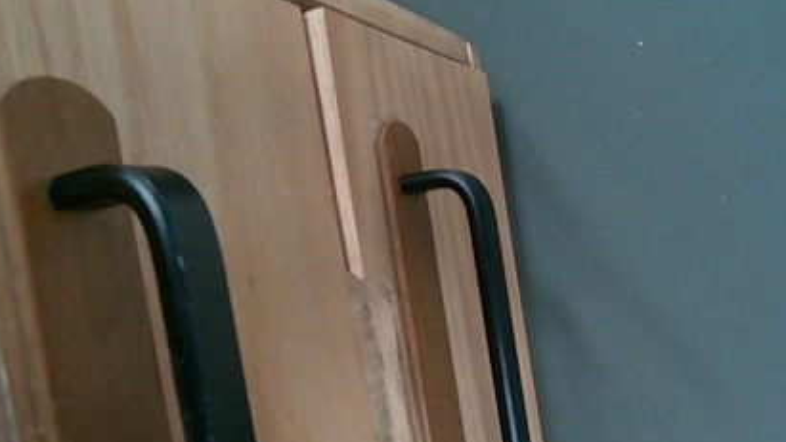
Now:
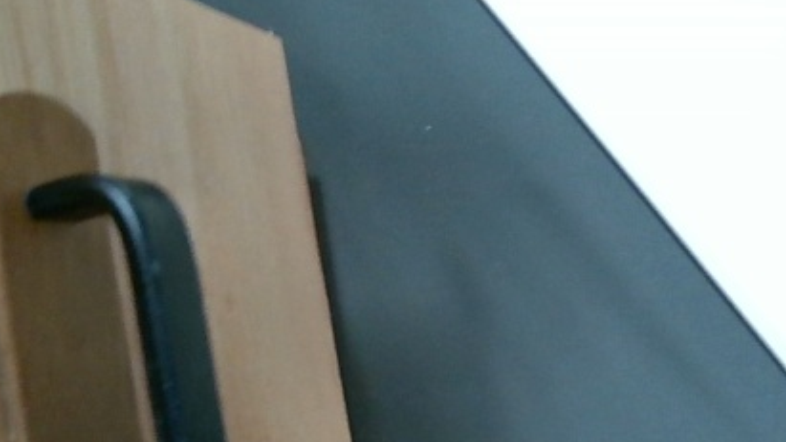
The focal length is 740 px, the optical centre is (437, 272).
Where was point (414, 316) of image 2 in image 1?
[621, 254]
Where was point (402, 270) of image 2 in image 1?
[608, 203]
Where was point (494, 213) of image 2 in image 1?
[725, 138]
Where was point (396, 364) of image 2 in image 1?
[598, 307]
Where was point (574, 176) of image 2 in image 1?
out of view
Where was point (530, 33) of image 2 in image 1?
out of view
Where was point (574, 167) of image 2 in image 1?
out of view
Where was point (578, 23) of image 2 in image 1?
out of view
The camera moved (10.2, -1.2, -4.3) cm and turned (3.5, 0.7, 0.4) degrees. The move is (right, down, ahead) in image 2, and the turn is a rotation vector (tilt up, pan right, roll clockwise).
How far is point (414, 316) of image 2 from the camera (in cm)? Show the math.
Match in image 1: (621, 254)
Lens distortion: small
Corrected for the turn = (621, 254) rotated by (-3.5, -0.7, -0.4) degrees = (612, 298)
Disparity in x = 612 - 414 = 198 px
Pixels from centre = 612 - 437 = 175 px
Depth = (focal length * move right - pixels from centre * move ahead) / disparity = (740 * 10.2 - 175 * (-4.3)) / 198 = (7548 - (-752.5)) / 198 = 8300.5 / 198 = 41.9 cm
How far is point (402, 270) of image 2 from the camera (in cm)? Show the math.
Match in image 1: (608, 203)
Lens distortion: small
Corrected for the turn = (608, 203) rotated by (-3.5, -0.7, -0.4) degrees = (598, 247)
Disparity in x = 598 - 402 = 196 px
Pixels from centre = 598 - 437 = 161 px
Depth = (focal length * move right - pixels from centre * move ahead) / disparity = (740 * 10.2 - 161 * (-4.3)) / 196 = (7548 - (-692.3)) / 196 = 8240.3 / 196 = 42.0 cm
